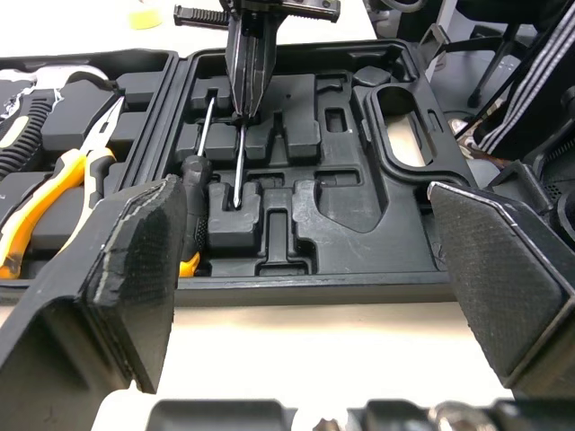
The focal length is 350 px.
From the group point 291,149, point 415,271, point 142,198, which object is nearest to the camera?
point 142,198

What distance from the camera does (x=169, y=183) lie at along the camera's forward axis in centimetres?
8.7

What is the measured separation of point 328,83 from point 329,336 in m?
0.201

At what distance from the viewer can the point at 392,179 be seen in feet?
0.662

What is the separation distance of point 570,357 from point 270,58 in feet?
0.735

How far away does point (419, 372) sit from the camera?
6.53 inches

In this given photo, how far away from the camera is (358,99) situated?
252 mm

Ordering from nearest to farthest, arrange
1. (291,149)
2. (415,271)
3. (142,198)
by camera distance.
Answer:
(142,198) < (415,271) < (291,149)

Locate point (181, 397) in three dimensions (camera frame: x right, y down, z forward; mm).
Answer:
(-50, 85, 163)

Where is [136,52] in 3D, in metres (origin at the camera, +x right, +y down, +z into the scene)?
(-0.132, -0.142, 0.305)

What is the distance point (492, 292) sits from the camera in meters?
0.073

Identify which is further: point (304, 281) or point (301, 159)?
point (301, 159)

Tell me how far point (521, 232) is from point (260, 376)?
0.461 feet

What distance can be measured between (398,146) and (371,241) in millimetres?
102

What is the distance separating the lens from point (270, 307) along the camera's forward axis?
0.191 meters

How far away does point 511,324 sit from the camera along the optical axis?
6.7 cm

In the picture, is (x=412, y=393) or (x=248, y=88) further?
(x=248, y=88)

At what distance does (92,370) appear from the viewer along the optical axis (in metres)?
0.060

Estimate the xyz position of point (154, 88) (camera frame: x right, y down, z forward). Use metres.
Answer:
(-0.103, -0.097, 0.270)

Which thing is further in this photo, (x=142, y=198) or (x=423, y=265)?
(x=423, y=265)

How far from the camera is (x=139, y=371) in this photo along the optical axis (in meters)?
0.066

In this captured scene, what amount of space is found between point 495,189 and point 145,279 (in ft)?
0.653
